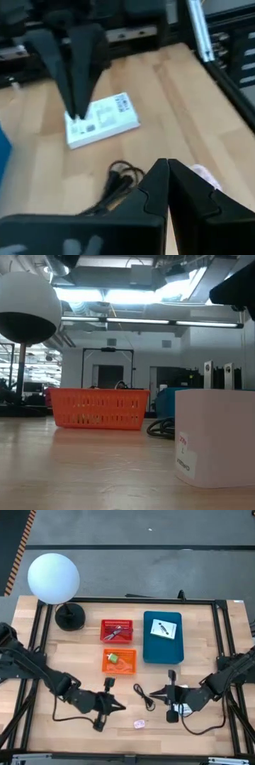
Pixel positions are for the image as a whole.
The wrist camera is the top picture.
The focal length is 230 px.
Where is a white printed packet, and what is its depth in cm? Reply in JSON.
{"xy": [102, 121], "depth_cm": 37.9}
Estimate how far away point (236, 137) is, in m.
0.331
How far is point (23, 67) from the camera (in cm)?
24.9
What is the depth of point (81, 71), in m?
0.201
